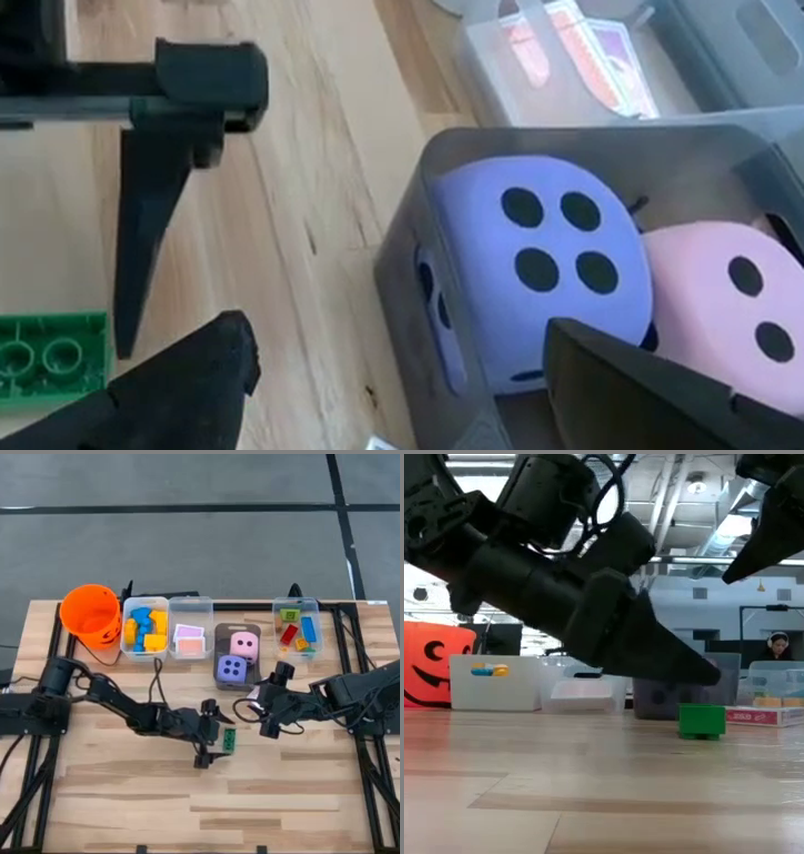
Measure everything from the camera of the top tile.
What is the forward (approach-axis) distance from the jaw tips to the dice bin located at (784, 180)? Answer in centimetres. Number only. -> 18.6
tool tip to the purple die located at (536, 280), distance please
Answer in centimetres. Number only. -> 11.6
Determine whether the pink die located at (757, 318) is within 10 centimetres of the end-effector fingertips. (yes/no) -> No
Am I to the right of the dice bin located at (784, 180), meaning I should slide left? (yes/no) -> No
